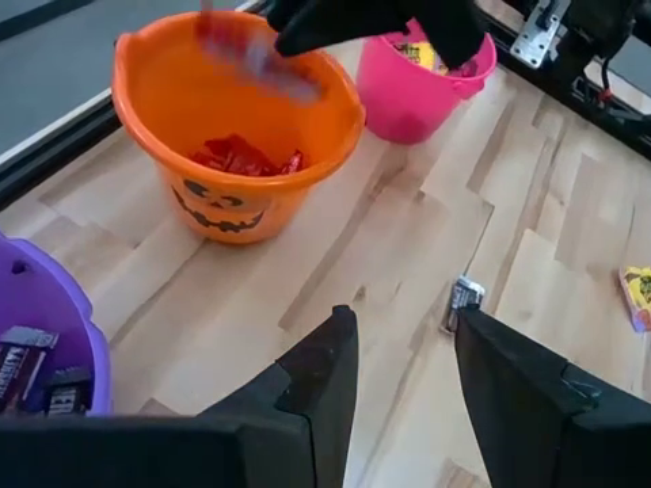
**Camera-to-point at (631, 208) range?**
56.5 cm

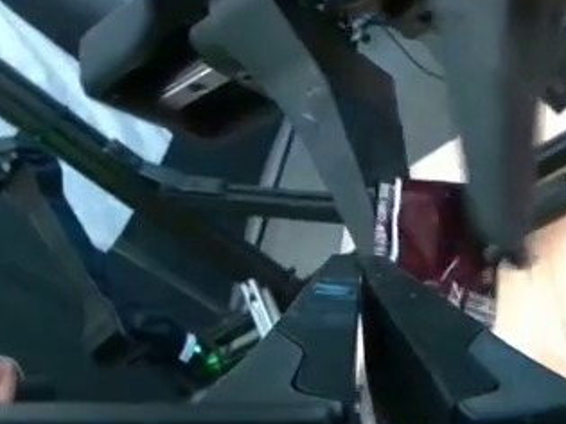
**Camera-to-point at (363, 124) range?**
14.1 cm

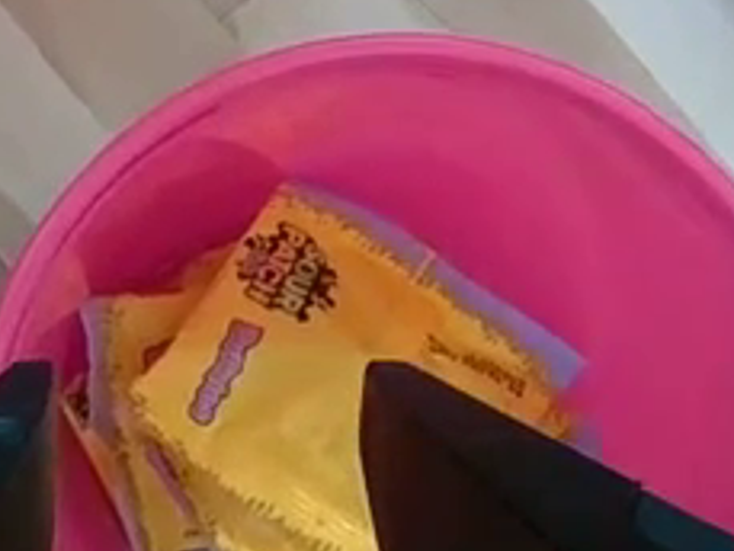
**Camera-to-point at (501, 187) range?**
21.8 cm

